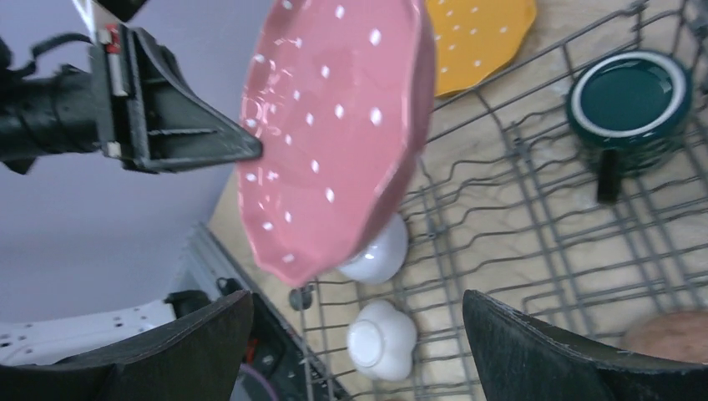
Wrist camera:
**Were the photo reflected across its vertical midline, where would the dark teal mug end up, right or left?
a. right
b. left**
b.

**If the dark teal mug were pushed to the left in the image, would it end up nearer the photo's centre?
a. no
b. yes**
b.

